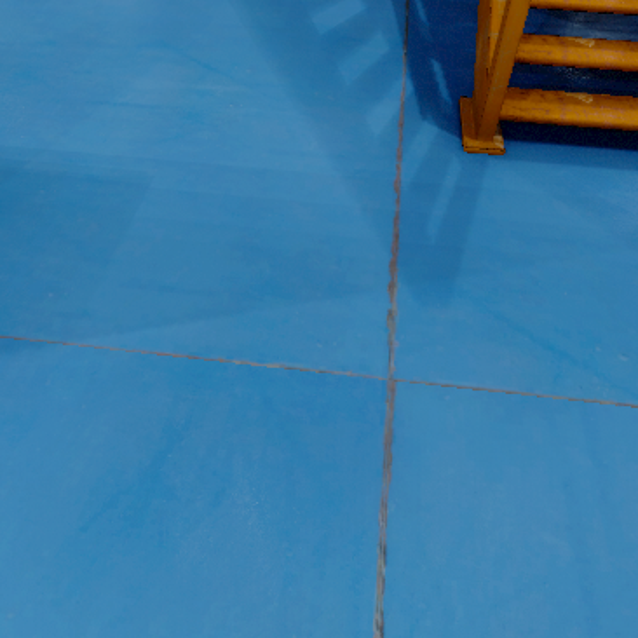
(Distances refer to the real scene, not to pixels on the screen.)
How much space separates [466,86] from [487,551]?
281cm

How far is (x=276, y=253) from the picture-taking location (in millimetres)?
2625

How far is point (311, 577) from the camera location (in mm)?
1860

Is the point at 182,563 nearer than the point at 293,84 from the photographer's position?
Yes

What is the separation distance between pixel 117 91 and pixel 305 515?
2.85m

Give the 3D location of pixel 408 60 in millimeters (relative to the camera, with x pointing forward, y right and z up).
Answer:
(3684, 636, 1833)

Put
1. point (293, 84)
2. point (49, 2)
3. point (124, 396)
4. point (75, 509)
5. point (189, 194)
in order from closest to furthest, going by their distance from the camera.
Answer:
1. point (75, 509)
2. point (124, 396)
3. point (189, 194)
4. point (293, 84)
5. point (49, 2)

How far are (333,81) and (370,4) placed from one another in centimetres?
124

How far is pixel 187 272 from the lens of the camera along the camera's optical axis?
8.40 feet

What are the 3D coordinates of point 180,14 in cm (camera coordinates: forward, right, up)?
(407, -109, 238)

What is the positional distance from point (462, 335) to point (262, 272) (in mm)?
928

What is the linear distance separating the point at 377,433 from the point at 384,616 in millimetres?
556

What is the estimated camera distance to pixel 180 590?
1845 millimetres

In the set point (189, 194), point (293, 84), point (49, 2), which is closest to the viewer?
point (189, 194)

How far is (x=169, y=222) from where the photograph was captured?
2.75m

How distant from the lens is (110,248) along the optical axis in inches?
104

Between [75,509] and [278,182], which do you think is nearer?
[75,509]

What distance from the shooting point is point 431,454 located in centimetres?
207

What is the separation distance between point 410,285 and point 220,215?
1.02 m

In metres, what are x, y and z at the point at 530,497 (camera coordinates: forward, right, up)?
(1.99, 0.72, -0.59)

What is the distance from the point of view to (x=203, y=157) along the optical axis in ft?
9.98

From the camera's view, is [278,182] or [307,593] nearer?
[307,593]

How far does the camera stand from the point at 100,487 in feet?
6.62
